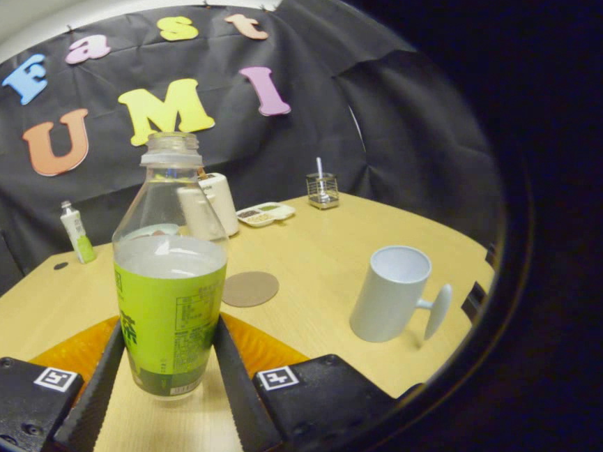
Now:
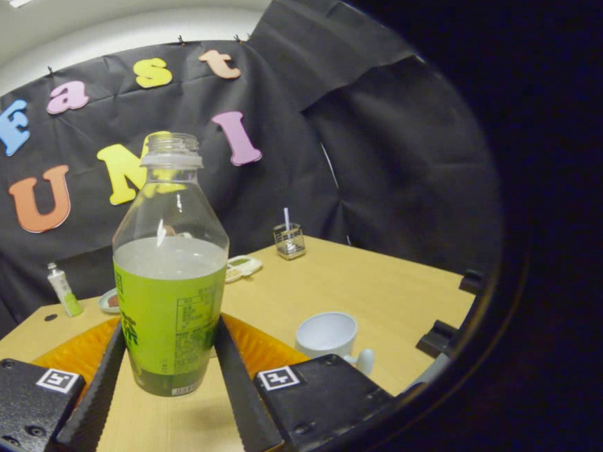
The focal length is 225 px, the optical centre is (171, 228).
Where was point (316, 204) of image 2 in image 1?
[345, 164]
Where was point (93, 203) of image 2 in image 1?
[113, 144]
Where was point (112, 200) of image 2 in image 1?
[133, 141]
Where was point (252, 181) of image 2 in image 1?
[281, 132]
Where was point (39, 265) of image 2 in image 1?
[52, 209]
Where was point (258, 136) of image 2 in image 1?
[287, 92]
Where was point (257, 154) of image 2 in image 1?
[286, 107]
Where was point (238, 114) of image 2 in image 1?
[266, 69]
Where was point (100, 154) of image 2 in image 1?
[121, 98]
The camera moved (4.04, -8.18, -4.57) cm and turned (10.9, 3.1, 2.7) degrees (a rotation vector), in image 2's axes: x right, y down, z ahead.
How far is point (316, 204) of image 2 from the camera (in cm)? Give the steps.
Match in image 1: (345, 164)
Lens distortion: too large to triangulate
Depth by eye ≈ 88.2 cm
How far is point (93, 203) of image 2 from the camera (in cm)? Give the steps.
Match in image 1: (113, 144)
Lens distortion: too large to triangulate
Depth by eye ≈ 88.1 cm
